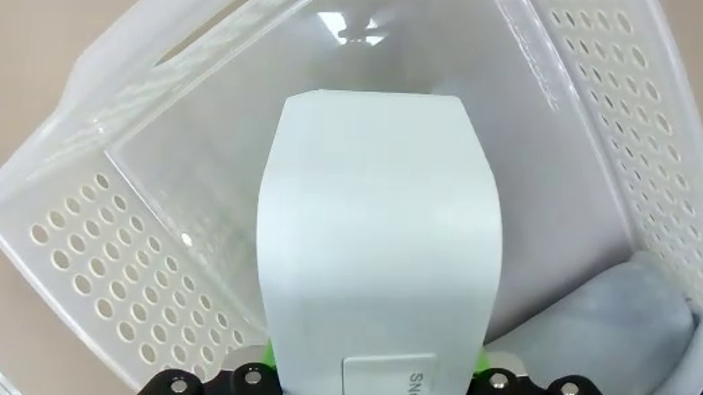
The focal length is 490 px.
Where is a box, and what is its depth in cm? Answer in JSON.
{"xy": [380, 243], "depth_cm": 9.2}
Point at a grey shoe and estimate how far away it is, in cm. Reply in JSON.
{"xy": [641, 339], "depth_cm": 18.1}
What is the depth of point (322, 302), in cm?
9.7
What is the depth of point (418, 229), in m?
0.09
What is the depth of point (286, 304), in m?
0.10
